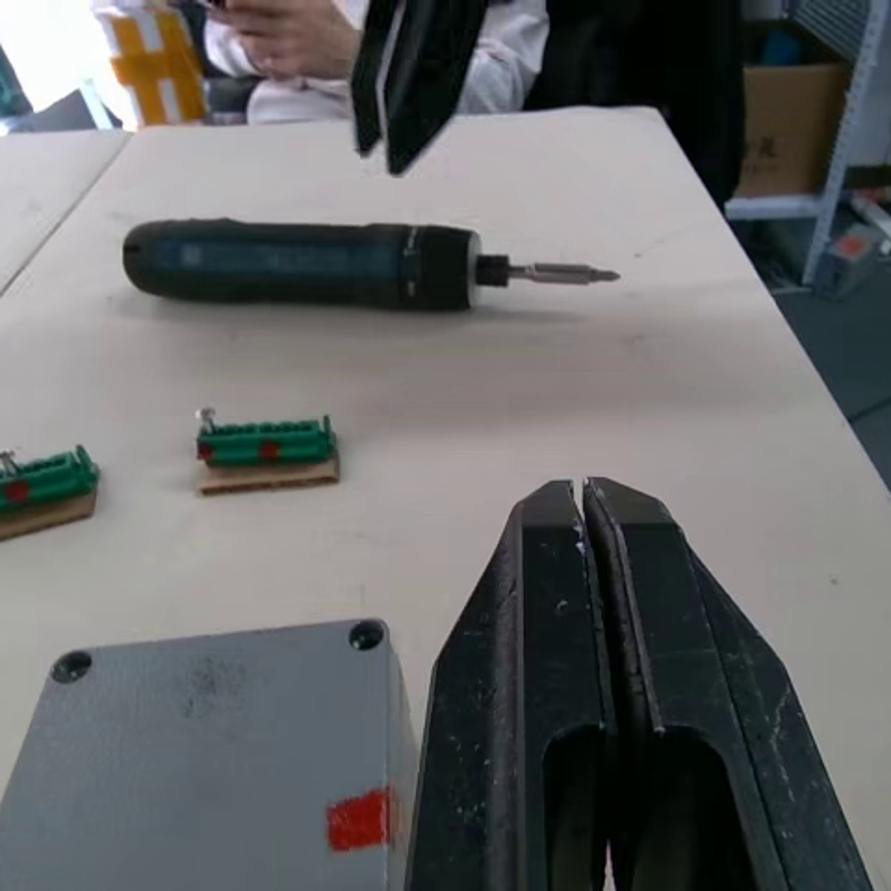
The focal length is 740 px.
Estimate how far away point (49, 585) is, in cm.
23.3
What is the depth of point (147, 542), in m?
0.246
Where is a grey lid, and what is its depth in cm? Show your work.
Position in the image: (193, 761)
Edges: (19, 755), (396, 755)
Apparent size = 396 - 19 = 377 px
Physical size: about 7.3 cm
Distance from the camera = focal length * physical size / apparent size = 740 * 7.3 / 377 = 14.3 cm
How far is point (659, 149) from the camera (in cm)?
51.6
